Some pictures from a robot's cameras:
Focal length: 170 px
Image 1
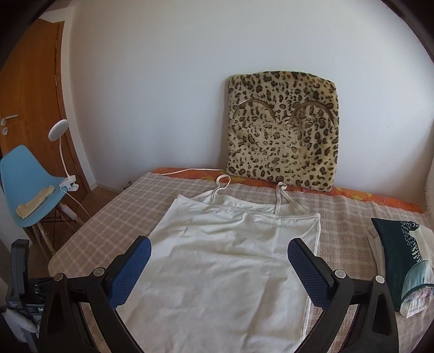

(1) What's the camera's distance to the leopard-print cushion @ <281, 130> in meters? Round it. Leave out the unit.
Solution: 0.47
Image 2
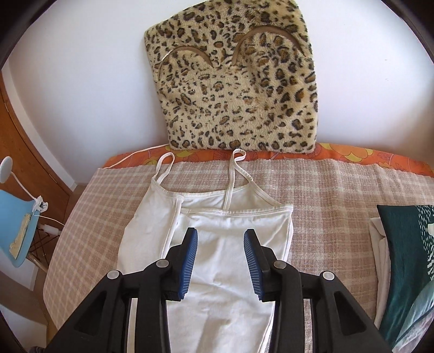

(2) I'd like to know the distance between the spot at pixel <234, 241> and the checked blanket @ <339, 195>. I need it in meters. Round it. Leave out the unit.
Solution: 0.19
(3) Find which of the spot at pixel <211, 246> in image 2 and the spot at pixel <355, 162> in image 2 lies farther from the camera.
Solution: spot at pixel <355, 162> in image 2
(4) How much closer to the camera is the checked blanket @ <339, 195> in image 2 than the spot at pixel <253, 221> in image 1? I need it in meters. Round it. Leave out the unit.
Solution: 0.13
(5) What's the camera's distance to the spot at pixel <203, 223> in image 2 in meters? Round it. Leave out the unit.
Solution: 0.26
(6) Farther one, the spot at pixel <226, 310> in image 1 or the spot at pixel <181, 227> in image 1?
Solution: spot at pixel <181, 227> in image 1
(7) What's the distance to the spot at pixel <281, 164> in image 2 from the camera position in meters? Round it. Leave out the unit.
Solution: 0.31
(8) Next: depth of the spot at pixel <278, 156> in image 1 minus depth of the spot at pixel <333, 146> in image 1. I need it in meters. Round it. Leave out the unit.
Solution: 0.10
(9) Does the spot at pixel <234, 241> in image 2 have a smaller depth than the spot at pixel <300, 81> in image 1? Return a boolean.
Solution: true
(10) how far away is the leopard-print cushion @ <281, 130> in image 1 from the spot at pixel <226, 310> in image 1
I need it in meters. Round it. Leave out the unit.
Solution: 0.48
